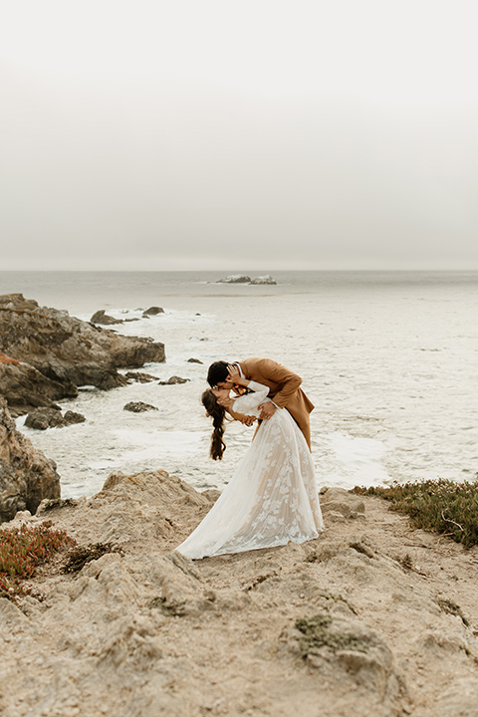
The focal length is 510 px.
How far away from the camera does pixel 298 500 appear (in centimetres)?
646

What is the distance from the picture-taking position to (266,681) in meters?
3.37

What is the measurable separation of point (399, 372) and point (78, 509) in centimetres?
1921

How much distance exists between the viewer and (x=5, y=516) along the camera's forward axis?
28.0 ft

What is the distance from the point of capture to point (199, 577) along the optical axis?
5.12 meters

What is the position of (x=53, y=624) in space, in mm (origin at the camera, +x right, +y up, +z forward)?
(-1603, -2299, 4410)

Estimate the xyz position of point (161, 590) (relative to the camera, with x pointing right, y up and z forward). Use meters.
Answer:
(-0.71, -2.13, 4.70)

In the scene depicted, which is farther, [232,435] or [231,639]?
[232,435]

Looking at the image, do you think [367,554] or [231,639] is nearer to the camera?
[231,639]

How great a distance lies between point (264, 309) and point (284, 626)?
207 ft

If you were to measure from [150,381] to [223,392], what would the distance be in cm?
1638

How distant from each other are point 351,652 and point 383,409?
49.2 ft

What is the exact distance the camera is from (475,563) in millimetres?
6430

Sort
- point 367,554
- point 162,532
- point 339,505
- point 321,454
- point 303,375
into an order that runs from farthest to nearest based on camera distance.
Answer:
1. point 303,375
2. point 321,454
3. point 339,505
4. point 162,532
5. point 367,554

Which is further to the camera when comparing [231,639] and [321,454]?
[321,454]

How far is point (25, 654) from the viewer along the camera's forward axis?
155 inches

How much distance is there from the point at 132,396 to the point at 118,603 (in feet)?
50.8

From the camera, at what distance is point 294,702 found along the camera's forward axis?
3.15 meters

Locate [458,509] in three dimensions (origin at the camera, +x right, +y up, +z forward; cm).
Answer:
(336, -231, 782)

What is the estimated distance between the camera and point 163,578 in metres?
4.88

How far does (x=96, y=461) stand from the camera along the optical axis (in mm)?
12992

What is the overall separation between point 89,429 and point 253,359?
10.5 m

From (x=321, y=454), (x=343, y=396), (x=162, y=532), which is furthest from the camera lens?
(x=343, y=396)
